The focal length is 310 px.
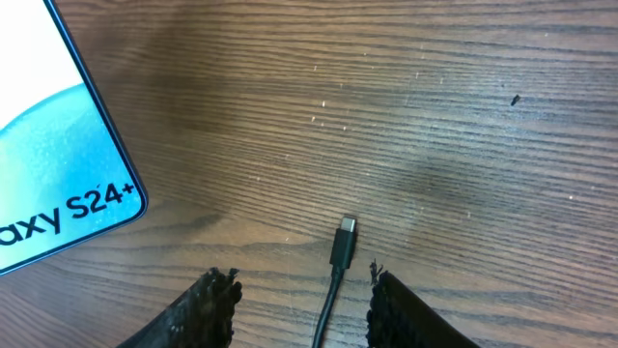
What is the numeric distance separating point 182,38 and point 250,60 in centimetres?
6.2

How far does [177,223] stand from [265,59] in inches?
5.05

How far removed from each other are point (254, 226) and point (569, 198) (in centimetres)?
16.4

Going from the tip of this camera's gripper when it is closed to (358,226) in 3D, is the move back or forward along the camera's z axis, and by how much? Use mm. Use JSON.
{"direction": "forward", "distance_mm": 80}

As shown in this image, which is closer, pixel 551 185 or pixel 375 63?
pixel 551 185

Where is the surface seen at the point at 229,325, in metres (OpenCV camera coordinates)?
(-0.022, 0.044, 0.090)

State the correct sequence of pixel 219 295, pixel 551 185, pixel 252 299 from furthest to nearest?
pixel 252 299 > pixel 551 185 > pixel 219 295

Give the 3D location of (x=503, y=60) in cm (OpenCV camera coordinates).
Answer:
(9.7, -5.5, 15.3)

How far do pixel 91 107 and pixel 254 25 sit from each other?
0.122 metres

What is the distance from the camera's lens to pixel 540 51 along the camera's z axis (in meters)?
0.147

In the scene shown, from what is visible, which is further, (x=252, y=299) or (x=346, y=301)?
(x=252, y=299)

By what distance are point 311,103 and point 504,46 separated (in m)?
0.103

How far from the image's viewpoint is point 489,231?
0.152 metres

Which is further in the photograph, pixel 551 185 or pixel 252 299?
pixel 252 299

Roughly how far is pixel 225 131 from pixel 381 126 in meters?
0.103

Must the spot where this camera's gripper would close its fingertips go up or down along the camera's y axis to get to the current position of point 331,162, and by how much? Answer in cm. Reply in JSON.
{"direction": "up", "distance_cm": 4.1}

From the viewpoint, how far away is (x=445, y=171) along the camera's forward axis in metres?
0.160

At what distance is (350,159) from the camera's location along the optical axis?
17.8 centimetres

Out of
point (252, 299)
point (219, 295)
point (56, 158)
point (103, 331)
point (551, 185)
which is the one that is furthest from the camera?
point (103, 331)

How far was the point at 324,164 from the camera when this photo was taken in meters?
0.183

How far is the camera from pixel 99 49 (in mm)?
259

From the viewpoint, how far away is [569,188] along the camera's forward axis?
0.462ft

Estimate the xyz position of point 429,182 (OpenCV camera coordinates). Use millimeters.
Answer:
(64, 5, 163)

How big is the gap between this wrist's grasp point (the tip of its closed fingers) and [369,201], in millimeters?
88

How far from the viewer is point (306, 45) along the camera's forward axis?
191 millimetres

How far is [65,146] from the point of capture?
11.8 cm

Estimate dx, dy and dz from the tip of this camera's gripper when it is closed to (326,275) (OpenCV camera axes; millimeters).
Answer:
(12, 24, 85)
